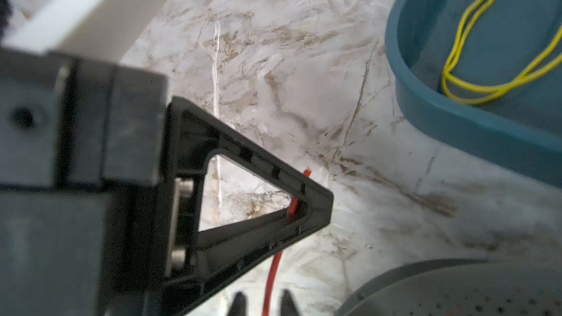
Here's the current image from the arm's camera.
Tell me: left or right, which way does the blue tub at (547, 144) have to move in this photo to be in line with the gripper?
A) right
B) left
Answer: B
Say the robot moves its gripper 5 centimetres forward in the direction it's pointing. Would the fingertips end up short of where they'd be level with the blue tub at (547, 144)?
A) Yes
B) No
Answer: B
